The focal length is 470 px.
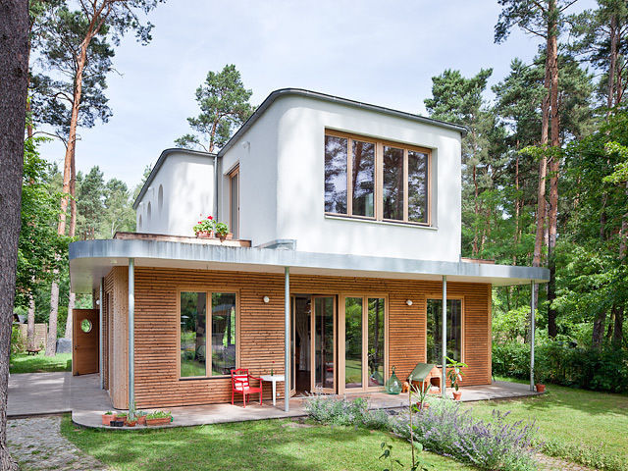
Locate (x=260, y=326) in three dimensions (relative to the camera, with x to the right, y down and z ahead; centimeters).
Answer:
(-108, 184, 956)

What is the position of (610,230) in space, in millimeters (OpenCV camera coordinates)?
(9733, -177, 15484)

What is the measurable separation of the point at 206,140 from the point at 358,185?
1961cm

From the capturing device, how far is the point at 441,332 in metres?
11.7

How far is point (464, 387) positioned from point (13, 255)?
10.5 meters

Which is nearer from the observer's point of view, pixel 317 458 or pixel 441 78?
pixel 317 458

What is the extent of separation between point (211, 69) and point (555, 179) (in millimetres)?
18551

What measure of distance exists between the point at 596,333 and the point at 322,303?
419 inches

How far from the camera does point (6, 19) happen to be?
12.8 ft

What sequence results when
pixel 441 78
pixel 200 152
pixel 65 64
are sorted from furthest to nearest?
pixel 441 78, pixel 65 64, pixel 200 152

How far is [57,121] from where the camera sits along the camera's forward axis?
20828 mm

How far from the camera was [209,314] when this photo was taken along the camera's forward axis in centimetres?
917

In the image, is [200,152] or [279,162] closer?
[279,162]

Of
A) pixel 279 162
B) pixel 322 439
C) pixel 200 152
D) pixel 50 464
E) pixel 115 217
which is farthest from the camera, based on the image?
pixel 115 217

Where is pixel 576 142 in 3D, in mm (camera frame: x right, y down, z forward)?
(6835, -2415, 12297)

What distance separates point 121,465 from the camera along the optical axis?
18.1ft

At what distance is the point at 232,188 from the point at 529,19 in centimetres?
1233

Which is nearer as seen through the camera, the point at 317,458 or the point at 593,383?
the point at 317,458

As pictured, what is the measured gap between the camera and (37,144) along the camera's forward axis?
1522 centimetres

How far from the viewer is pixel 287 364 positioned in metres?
8.30

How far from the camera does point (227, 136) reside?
87.9ft

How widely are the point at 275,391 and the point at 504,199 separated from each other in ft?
58.2

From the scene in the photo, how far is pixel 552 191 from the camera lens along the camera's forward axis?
1691 cm
